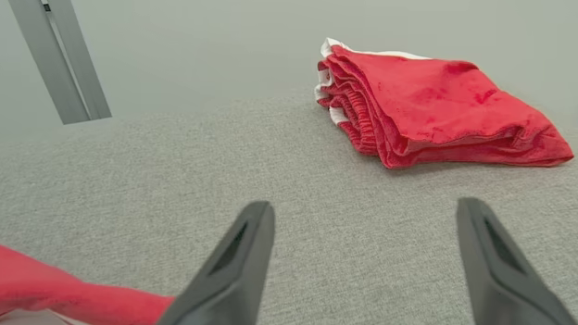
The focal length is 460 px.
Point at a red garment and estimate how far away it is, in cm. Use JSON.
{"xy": [420, 110], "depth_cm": 33.2}
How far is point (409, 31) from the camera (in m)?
0.782
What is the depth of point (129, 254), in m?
0.270
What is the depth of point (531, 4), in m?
0.812
